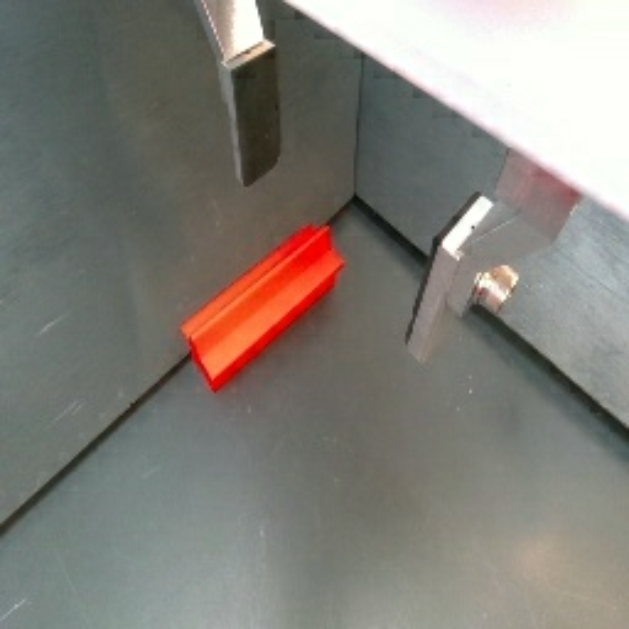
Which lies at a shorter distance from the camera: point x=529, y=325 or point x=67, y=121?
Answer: Point x=67, y=121
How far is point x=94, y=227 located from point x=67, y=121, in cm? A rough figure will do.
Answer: 4cm
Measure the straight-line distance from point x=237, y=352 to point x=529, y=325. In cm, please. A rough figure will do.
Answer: 18cm
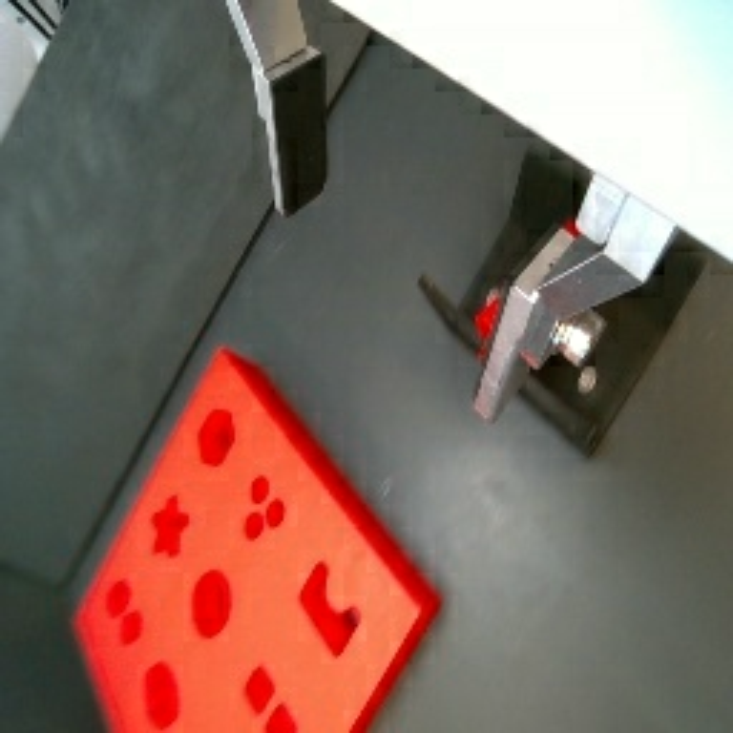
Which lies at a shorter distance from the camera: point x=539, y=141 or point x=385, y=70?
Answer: Point x=539, y=141
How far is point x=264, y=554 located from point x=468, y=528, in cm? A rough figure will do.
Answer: 15cm
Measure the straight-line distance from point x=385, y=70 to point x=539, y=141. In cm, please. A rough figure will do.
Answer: 16cm
